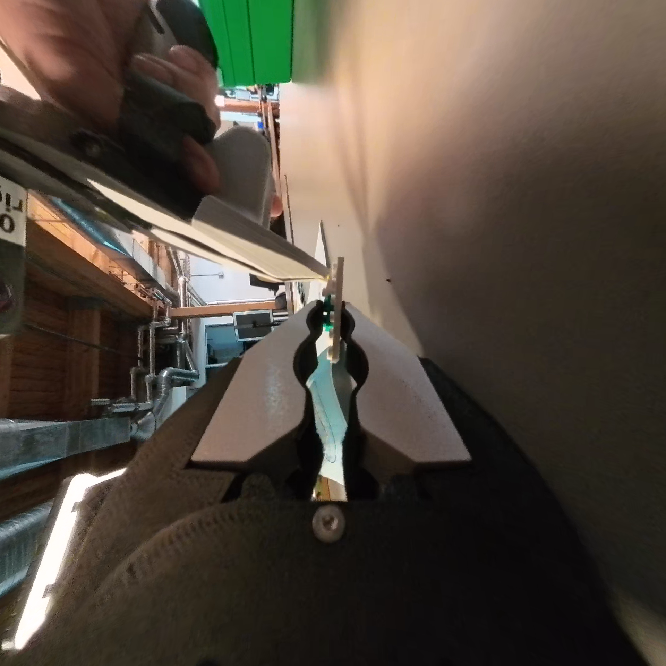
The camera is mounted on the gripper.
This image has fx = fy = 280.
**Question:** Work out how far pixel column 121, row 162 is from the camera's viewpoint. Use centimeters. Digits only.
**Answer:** 10.1

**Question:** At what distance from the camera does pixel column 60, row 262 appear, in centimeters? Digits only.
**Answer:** 287.6

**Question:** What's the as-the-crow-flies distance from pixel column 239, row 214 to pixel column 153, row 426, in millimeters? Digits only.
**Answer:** 5266

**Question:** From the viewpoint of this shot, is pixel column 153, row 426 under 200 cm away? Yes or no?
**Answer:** No.

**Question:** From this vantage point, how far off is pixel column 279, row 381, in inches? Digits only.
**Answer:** 3.4

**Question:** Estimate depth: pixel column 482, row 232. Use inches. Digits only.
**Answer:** 2.9

